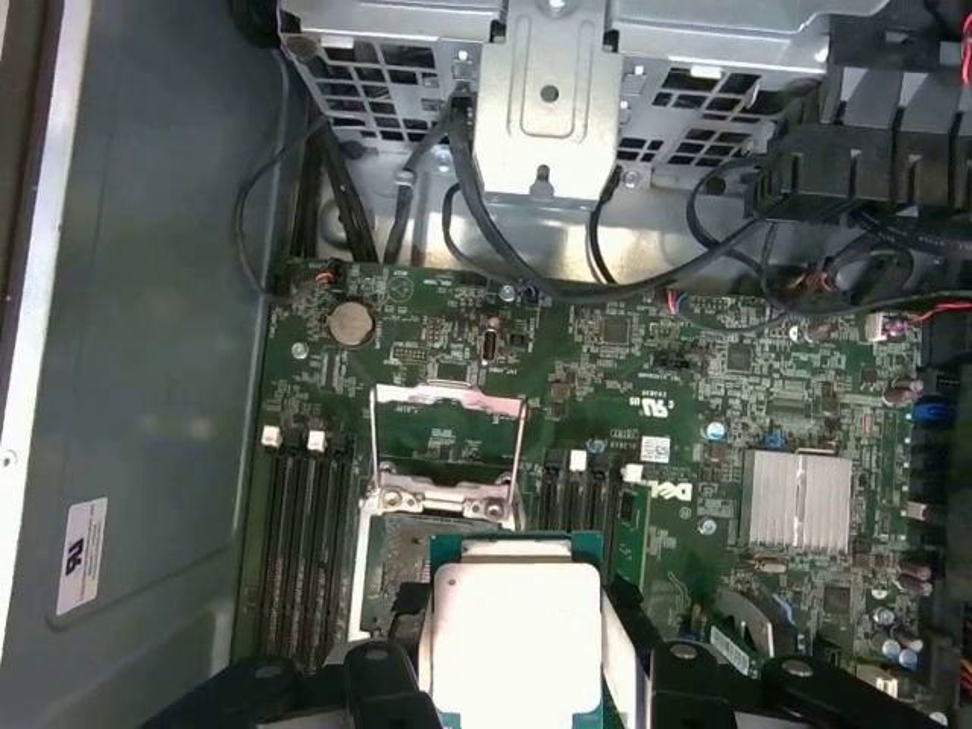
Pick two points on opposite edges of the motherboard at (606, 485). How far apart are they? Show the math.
Actual size ≈ 30.0 cm
Endpoints: (253, 461), (905, 507)
Size in pixels = √((905 − 253)² + (507 − 461)²) = 654 px
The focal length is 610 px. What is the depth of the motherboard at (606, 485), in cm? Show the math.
Depth = focal length × actual size ÷ size in pixels = 610 × 30.0 ÷ 654 = 28.0 cm
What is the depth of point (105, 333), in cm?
16.6
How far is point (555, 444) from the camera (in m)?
0.278
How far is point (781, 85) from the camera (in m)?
0.216
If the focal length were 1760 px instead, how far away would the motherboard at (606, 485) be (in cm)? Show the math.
Depth = focal length × actual size ÷ size in pixels = 1760 × 30.0 ÷ 654 = 80.7 cm
